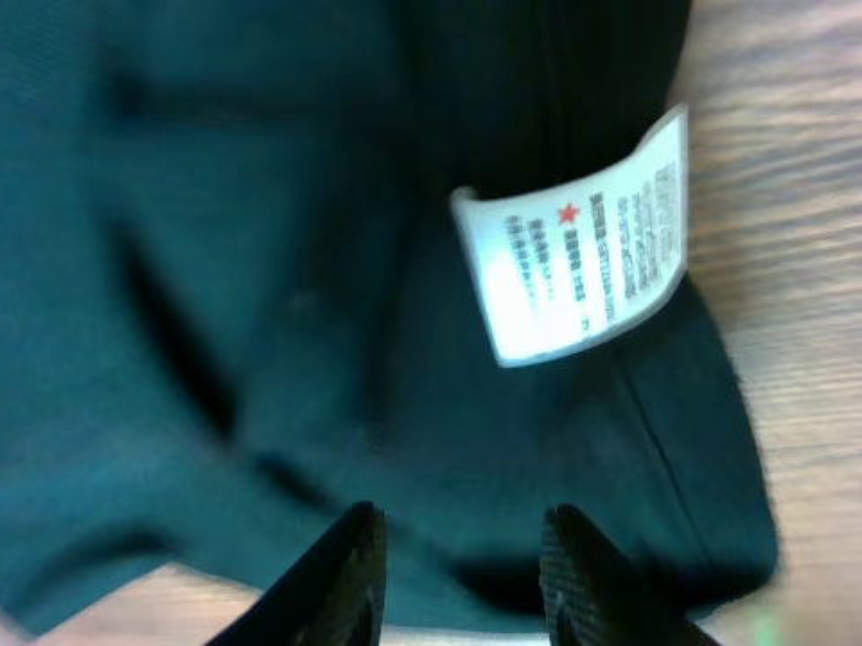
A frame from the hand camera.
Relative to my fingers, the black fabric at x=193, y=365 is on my left.
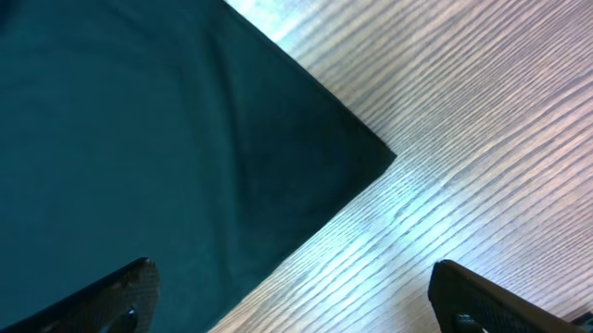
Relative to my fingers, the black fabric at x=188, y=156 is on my left.
